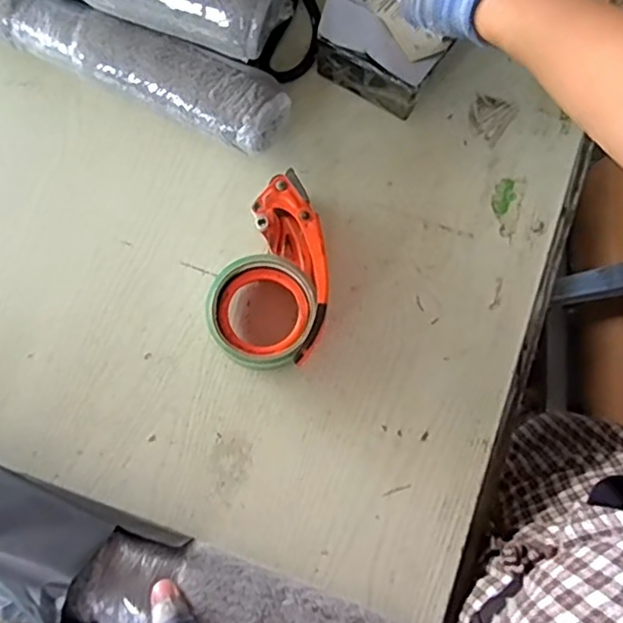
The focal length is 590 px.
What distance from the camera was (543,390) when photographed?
1.25 m

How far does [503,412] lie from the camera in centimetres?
51.3

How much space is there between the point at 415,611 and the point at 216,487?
175 millimetres

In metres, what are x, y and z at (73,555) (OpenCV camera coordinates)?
(-0.163, 0.165, 0.409)

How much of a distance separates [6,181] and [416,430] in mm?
432

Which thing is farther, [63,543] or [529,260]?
[529,260]

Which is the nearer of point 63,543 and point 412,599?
point 63,543

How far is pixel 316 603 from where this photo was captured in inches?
16.98

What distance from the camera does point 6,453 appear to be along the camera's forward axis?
48.6cm

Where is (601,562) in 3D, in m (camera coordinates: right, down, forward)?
(0.122, 0.106, 0.275)

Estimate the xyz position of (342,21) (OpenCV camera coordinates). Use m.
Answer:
(0.027, -0.253, 0.502)

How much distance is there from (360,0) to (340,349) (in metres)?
0.31

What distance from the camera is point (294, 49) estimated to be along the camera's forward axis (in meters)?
0.55

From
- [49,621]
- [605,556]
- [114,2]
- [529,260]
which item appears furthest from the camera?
[529,260]

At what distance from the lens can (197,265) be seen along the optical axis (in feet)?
1.72

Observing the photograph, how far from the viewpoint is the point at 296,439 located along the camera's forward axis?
50.5 centimetres

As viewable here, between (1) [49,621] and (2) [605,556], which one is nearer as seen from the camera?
(2) [605,556]

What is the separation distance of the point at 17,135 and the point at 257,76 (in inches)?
9.58

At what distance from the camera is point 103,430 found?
0.50 meters

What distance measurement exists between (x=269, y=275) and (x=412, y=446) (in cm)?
18.1

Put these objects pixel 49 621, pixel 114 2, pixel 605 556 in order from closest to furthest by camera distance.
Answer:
1. pixel 605 556
2. pixel 49 621
3. pixel 114 2

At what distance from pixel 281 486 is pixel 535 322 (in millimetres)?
257

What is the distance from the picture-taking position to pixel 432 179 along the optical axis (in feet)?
1.78
